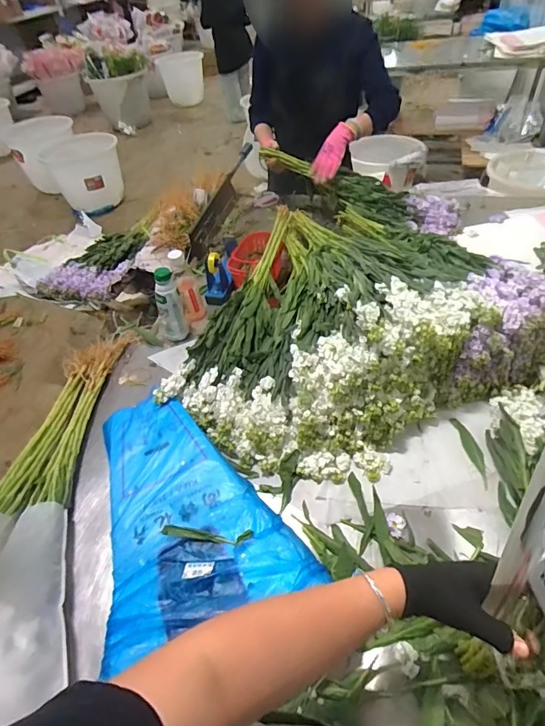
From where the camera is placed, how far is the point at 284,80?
1.411m

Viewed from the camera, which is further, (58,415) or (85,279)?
(85,279)

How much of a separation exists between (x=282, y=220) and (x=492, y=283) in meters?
0.593

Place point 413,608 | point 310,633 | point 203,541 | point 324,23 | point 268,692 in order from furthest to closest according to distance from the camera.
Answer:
point 324,23 > point 203,541 > point 413,608 > point 310,633 > point 268,692

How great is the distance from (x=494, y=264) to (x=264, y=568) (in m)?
0.760

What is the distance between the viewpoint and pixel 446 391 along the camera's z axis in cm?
86.0

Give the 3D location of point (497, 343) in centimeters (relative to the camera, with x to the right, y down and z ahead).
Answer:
(42.0, -3.7, 76.3)

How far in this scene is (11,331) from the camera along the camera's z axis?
7.923ft

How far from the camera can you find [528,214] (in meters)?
1.317

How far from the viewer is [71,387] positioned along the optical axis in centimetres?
96.3

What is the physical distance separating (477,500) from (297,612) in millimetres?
488

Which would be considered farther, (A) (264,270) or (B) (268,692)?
(A) (264,270)

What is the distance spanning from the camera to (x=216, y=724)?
1.034 ft

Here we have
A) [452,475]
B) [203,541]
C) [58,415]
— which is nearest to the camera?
[203,541]

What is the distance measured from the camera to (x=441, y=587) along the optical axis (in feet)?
1.424

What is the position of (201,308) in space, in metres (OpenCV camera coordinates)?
(-0.201, -0.153, 1.156)

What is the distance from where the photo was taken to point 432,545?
694 mm

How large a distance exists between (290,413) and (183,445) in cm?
21.8

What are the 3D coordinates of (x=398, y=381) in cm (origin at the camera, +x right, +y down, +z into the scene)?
(23.4, 3.5, 75.8)

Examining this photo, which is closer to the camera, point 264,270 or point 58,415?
point 58,415

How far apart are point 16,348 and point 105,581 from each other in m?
2.150

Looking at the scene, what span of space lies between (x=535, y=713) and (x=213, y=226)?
1.414 meters

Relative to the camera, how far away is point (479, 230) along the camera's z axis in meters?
1.313
